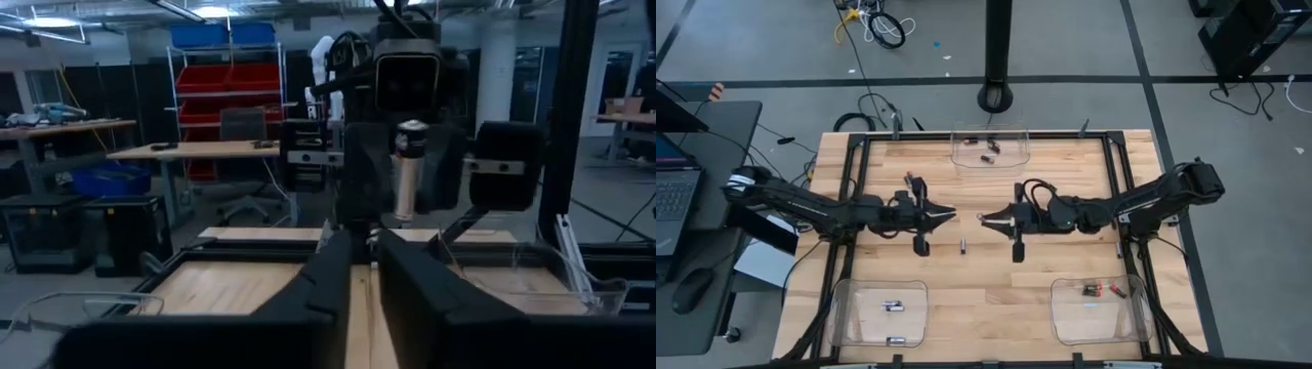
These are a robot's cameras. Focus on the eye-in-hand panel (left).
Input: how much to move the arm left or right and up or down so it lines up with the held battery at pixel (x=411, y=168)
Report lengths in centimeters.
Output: Right: 3.0 cm and up: 0.7 cm.
